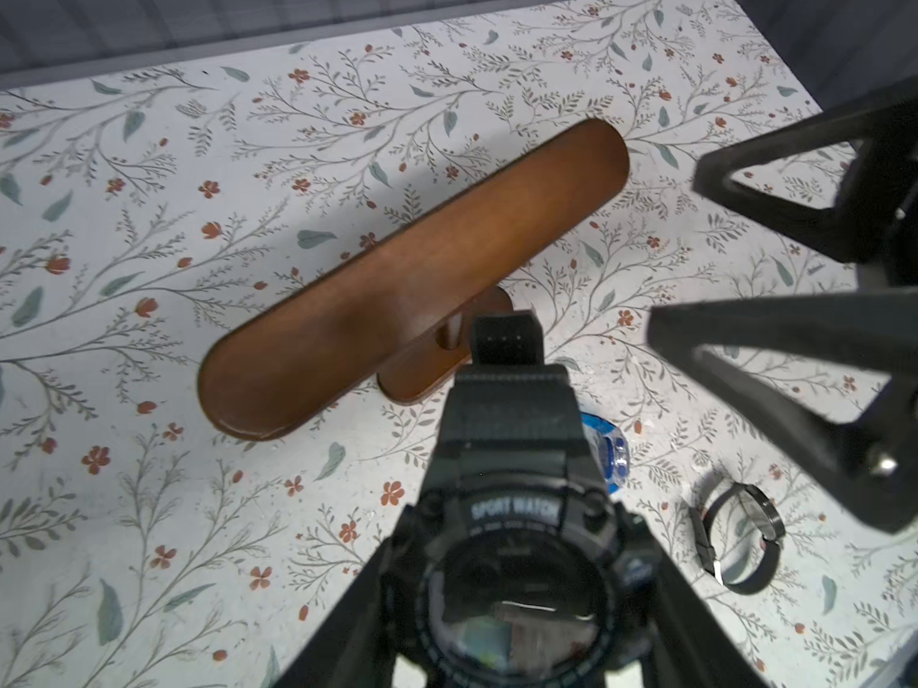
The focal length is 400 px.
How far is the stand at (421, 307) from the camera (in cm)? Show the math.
Real span ≈ 22.9 cm
Endpoints: (218, 429), (624, 187)
Span in the image = √((624 − 218)² + (429 − 187)²) = 473 px
Distance = focal length × real span / span in the image = 400 × 22.9 / 473 = 19.4 cm
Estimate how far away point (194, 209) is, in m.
0.34
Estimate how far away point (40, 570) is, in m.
0.25
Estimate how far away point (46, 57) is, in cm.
37.0
